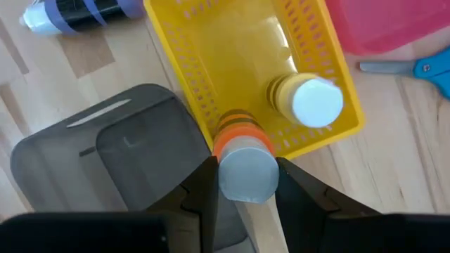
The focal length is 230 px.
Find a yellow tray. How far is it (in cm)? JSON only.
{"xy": [230, 48], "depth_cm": 21.6}
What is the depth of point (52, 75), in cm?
23.5
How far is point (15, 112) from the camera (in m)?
0.24
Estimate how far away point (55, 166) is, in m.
0.25
